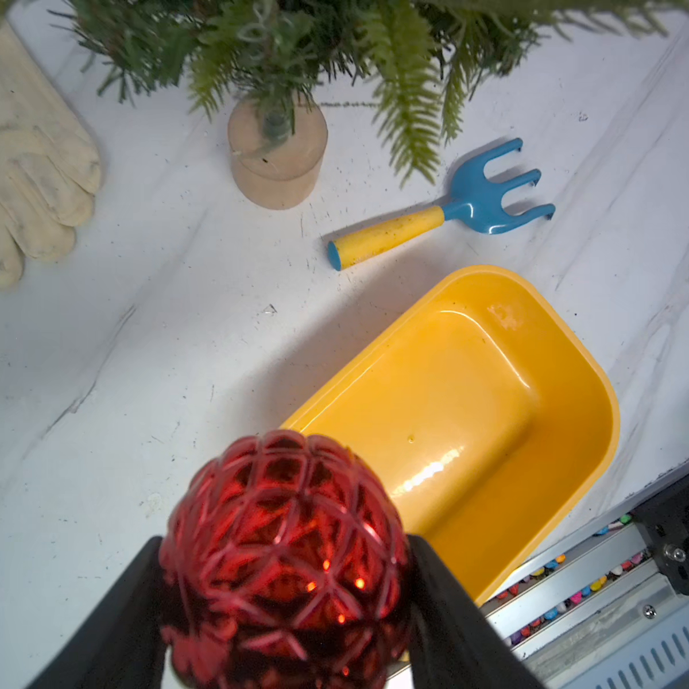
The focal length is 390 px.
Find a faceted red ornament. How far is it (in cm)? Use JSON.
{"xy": [285, 556], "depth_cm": 7.1}
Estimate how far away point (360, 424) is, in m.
0.324
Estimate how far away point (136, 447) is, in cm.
31.1
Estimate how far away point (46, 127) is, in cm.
33.1
